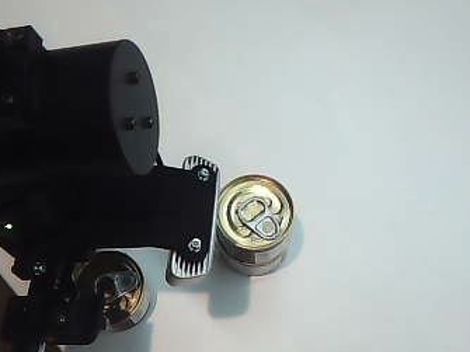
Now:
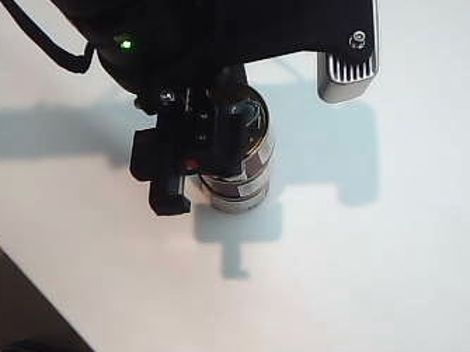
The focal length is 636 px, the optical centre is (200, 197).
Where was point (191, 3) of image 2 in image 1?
moved
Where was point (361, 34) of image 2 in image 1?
moved
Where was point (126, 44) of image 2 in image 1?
moved
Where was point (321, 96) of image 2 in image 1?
moved
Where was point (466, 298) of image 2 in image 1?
out of view
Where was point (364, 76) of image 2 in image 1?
moved
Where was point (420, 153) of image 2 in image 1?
[433, 222]
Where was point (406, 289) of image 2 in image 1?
out of view
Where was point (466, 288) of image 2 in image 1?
out of view
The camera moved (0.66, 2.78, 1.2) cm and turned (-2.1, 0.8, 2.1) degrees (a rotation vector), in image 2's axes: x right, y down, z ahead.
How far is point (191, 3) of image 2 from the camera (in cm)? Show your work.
In image 1: it moved, so can't triangulate
Estimated depth ≈ 27.3 cm
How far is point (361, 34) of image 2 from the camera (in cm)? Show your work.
In image 1: it moved, so can't triangulate
Estimated depth ≈ 27.4 cm
